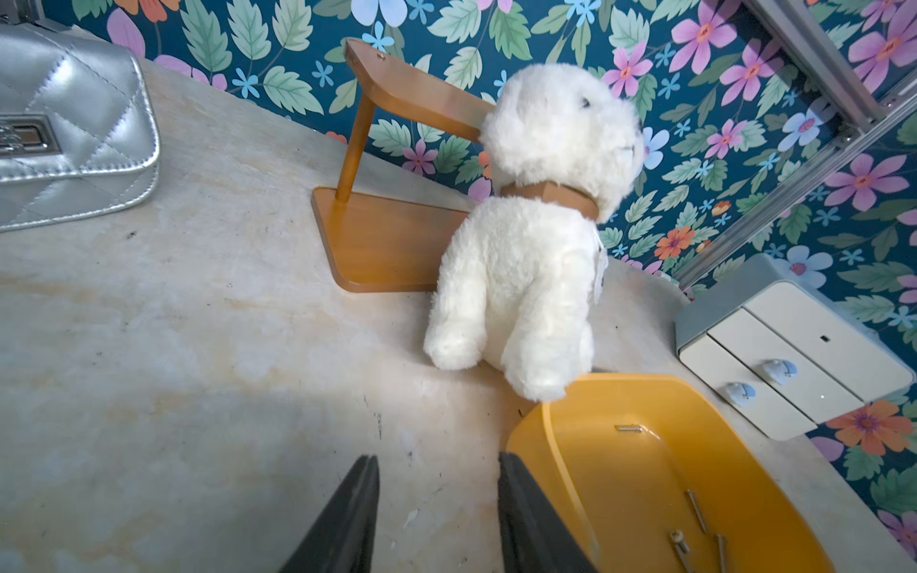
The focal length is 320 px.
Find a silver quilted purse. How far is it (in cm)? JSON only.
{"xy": [78, 124], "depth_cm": 18.6}
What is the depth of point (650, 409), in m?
0.327
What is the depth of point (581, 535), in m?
0.064
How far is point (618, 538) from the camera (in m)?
0.239
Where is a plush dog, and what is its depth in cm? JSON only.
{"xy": [523, 259], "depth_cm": 22.5}
